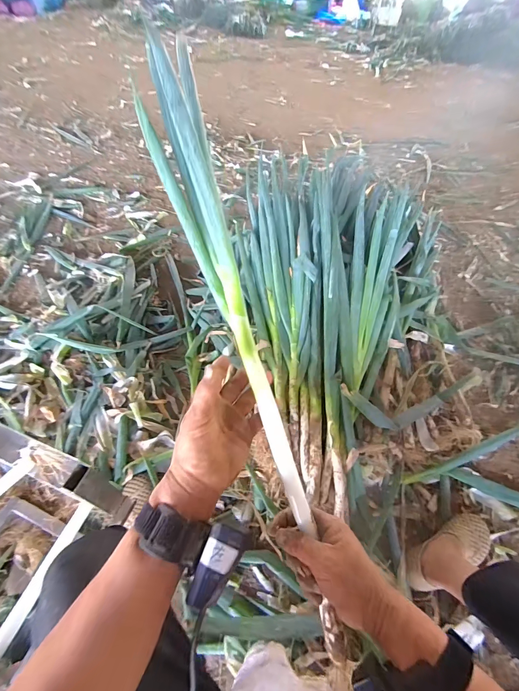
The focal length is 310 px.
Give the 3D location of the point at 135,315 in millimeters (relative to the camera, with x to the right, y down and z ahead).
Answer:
(-443, -107, 1125)

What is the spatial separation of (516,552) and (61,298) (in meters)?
1.537

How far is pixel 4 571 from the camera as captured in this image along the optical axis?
2.138 ft

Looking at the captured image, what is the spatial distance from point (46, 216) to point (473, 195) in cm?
242.1

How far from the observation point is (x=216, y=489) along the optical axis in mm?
293

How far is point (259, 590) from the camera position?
0.682 metres

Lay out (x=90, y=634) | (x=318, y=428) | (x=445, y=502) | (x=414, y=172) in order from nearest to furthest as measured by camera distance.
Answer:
(x=90, y=634), (x=318, y=428), (x=445, y=502), (x=414, y=172)

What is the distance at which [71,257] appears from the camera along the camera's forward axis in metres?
1.352

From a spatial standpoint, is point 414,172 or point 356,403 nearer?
point 356,403

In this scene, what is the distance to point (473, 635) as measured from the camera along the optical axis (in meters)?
0.642

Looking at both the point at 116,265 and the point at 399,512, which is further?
the point at 116,265

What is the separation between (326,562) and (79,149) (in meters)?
2.494

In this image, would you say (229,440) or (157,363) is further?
(157,363)

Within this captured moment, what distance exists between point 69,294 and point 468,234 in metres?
1.874

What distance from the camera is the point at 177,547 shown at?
0.880 feet

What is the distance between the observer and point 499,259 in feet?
4.865

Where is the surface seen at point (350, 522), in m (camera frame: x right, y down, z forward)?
(0.215, 0.420, 0.747)

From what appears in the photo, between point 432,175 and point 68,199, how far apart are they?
2259 mm

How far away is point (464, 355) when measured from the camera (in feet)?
3.715

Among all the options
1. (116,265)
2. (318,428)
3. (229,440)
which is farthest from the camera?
(116,265)

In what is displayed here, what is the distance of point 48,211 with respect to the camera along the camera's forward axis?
152.5 centimetres

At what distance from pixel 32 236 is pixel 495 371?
196.1 centimetres

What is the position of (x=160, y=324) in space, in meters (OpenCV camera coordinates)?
(-0.356, -0.074, 1.130)
